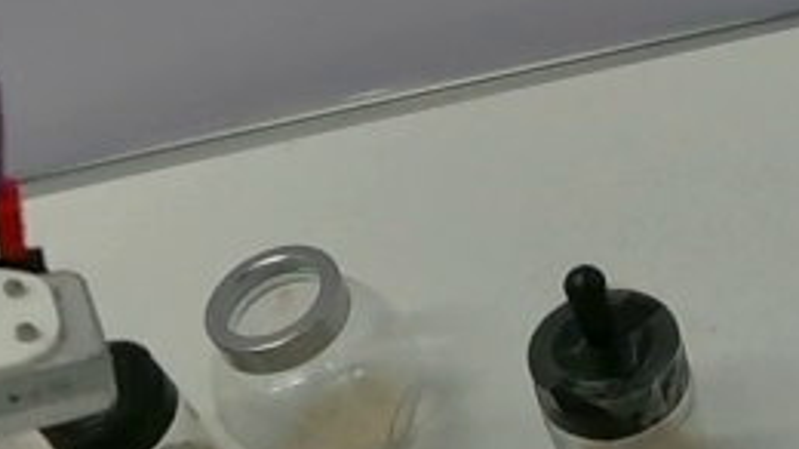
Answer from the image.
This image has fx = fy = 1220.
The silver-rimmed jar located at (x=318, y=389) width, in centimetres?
12.0 cm
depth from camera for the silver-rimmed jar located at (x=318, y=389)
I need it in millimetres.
Approximately 563 mm.
